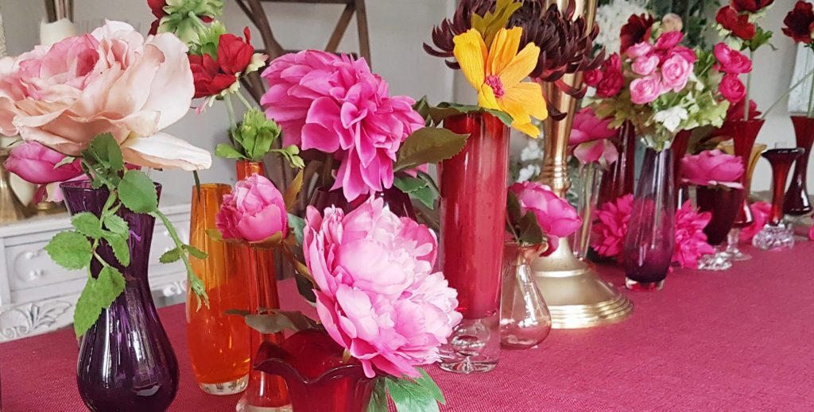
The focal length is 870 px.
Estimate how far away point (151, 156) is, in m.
0.589
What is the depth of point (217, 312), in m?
0.772
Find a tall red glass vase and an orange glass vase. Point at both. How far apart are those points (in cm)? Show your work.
Tall red glass vase: pixel (475, 239), depth ≈ 81.9 cm
Orange glass vase: pixel (224, 296), depth ≈ 77.4 cm
Offset across the image ≈ 23.3 cm
Depth offset = 81.9 - 77.4 = 4.5 cm
Distance = √(offset across the image² + depth offset²) = √(23.3² + 4.5²) = 23.7 cm
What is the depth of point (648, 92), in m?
1.046
